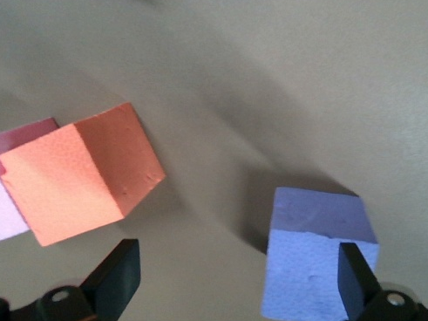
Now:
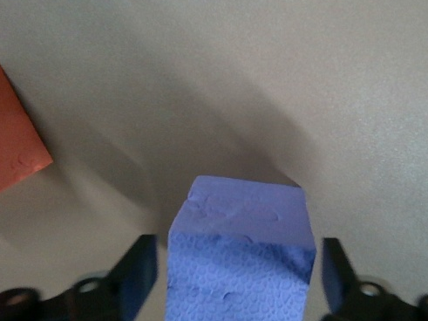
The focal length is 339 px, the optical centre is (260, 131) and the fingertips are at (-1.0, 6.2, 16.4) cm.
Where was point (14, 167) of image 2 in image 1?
[145, 181]
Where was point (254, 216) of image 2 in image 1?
[328, 219]
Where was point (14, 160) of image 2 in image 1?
[144, 175]
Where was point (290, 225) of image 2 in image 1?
[356, 226]
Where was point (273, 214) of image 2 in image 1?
[341, 217]
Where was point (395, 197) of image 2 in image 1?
out of view
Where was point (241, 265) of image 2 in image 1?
[323, 255]
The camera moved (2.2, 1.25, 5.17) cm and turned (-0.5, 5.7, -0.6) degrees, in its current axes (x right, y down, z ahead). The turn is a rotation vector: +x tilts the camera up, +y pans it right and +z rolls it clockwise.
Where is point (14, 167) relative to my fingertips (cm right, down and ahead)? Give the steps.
Same point in image 1: (145, 181)
Lens distortion: small
Without the rotation = (145, 181) rotated by (0.5, -5.7, 0.6) degrees = (106, 178)
Disparity in x = 106 − 14 = 92 px
Pixels from centre = 106 − 260 = -154 px
Depth = (focal length × move right − pixels from centre × move ahead) ÷ disparity = (339 × 2.2 − (-154) × 5.17) ÷ 92 = (745.8 − (-796.18)) ÷ 92 = 1541.98 ÷ 92 = 16.8 cm
Right of the camera ≈ -12.4 cm
Down from the camera ≈ 1.8 cm
From the fingertips = (right, down, depth) − fingertips = (-12.4, 1.8, 16.8) − (-1.0, 6.2, 16.4) = (-11.4, -4.4, 0.4) cm
Between the fingers? no
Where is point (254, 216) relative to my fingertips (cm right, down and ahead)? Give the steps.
Same point in image 1: (328, 219)
Lens distortion: small
Without the rotation = (328, 219) rotated by (0.5, -5.7, 0.6) degrees = (292, 215)
Disparity in x = 292 − 254 = 38 px
Pixels from centre = 292 − 260 = 32 px
Depth = (focal length × move right − pixels from centre × move ahead) ÷ disparity = (339 × 2.2 − 32 × 5.17) ÷ 38 = (745.8 − 165.44) ÷ 38 = 580.36 ÷ 38 = 15.3 cm
Right of the camera = (x − centre x) × depth ÷ focal length = (254 − 260) × 15.3 ÷ 339 = -0.3 cm
Down from the camera = (y − centre y) × depth ÷ focal length = (216 − 131) × 15.3 ÷ 339 = 3.8 cm
From the fingertips = (right, down, depth) − fingertips = (-0.3, 3.8, 15.3) − (-1.0, 6.2, 16.4) = (0.7, -2.4, -1.1) cm
Between the fingers? no
